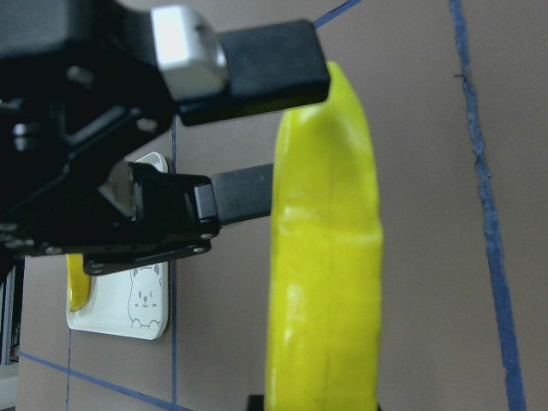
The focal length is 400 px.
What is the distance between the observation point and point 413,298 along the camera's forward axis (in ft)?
0.959

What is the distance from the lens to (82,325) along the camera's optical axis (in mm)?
734

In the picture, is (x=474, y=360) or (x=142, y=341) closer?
(x=474, y=360)

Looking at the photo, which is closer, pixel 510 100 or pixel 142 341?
pixel 510 100

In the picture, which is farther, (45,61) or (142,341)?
(142,341)

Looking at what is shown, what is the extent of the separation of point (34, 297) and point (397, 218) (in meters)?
1.000

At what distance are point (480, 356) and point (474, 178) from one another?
0.117 m

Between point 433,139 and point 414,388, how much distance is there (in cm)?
18.2

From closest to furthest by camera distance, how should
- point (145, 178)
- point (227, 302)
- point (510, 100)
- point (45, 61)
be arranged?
point (45, 61) < point (145, 178) < point (510, 100) < point (227, 302)

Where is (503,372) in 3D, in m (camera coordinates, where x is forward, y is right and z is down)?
(0.246, 0.143, 0.105)

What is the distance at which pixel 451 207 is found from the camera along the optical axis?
0.279 meters

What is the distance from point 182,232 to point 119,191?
4.0 centimetres

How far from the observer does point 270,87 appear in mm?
82

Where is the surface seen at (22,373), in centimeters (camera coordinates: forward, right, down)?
(99.9, -64.0, 43.0)

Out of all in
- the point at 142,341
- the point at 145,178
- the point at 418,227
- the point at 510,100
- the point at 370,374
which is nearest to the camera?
the point at 370,374

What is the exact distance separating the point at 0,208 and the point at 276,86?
0.081m

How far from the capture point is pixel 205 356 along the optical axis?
46.7cm

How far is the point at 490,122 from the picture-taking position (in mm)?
266

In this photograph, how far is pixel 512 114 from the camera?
0.842 ft

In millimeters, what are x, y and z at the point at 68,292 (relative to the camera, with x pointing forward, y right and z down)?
(742, -387, 166)

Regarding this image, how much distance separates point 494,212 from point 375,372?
196mm

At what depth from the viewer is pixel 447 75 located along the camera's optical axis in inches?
11.41

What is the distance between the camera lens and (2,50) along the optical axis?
0.202 ft
